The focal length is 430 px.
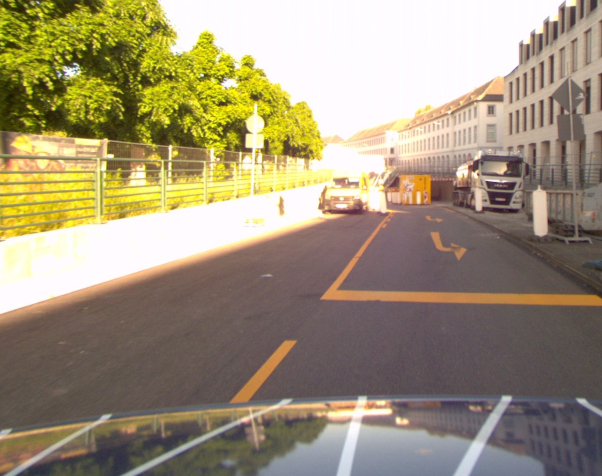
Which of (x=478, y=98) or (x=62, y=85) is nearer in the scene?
(x=62, y=85)

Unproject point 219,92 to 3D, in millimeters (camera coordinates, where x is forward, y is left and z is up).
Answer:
(26531, 4842, 9104)

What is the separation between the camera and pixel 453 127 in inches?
2918

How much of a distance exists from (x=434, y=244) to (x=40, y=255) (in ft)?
27.5

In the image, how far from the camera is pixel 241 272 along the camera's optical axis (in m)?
8.46

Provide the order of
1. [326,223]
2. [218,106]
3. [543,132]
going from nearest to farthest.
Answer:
[326,223]
[218,106]
[543,132]

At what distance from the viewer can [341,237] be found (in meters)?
13.1

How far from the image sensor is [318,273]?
8058 mm

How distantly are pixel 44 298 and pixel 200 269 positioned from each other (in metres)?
2.74

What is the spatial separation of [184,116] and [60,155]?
1053cm

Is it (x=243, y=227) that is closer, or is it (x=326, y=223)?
(x=243, y=227)

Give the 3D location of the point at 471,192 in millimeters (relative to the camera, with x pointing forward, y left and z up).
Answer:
(23861, -10180, 2644)

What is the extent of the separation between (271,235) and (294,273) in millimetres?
5969

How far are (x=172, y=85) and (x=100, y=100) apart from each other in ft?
16.4

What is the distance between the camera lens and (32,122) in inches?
622

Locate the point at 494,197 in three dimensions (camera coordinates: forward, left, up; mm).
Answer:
(21393, -10385, 2122)

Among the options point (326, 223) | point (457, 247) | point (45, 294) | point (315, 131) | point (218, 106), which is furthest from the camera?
point (315, 131)

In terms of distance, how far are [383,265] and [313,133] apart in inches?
1943

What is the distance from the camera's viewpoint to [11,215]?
690cm

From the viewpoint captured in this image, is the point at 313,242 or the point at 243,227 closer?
the point at 313,242

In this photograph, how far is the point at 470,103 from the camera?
6318 cm

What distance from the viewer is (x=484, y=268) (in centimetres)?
785

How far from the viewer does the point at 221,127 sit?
2740 cm
